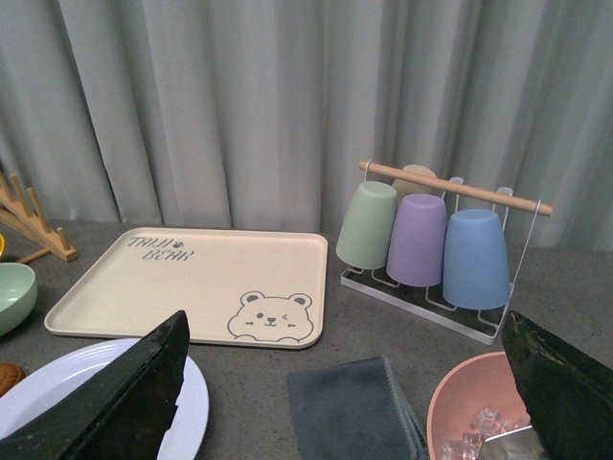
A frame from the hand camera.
The depth at the point at (231,116) is 25.8 in.
Looking through the camera, the point at (156,248) is about 27.3 in away.
distance from the point at (231,116) to the point at (156,248) is roughly 10.7 in
The estimated depth of the point at (71,18) from the camera is 21.9 in.
